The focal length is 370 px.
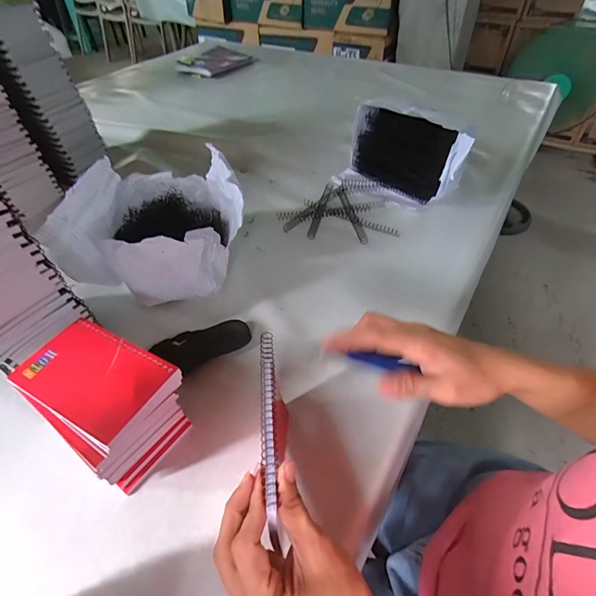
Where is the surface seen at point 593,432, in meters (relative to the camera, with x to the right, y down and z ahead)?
(0.253, 0.116, 0.317)

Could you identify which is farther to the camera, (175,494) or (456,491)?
(456,491)

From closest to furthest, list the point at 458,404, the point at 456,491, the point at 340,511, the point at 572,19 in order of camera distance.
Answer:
1. the point at 458,404
2. the point at 340,511
3. the point at 456,491
4. the point at 572,19

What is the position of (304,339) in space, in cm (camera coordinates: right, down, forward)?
(0.7, 4.9, 44.4)

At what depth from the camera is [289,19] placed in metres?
1.645

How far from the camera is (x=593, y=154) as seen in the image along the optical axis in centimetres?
204.7

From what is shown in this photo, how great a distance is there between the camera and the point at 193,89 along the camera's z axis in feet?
3.733

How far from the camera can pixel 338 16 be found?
60.27 inches

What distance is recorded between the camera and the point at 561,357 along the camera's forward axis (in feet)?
4.450

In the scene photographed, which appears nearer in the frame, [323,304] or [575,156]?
[323,304]

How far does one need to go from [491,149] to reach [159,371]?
2.493 feet

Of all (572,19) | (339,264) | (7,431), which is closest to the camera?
(7,431)

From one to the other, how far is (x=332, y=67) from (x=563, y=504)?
109.2 cm

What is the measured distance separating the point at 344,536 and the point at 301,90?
110.0 cm

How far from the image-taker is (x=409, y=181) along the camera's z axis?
61.7cm

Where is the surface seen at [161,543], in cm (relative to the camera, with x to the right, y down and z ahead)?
(-11.4, 20.5, 31.0)

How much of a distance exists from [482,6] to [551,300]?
1.427 meters

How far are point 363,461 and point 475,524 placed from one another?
13.4 centimetres

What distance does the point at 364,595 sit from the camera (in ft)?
0.786

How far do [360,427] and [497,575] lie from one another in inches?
6.04

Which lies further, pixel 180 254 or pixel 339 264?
pixel 339 264

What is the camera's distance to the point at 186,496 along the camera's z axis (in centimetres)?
33.2

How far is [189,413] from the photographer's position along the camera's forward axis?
38.4 cm
